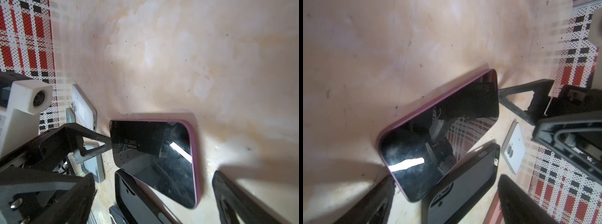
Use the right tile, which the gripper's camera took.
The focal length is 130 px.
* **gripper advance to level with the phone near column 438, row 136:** 3 centimeters
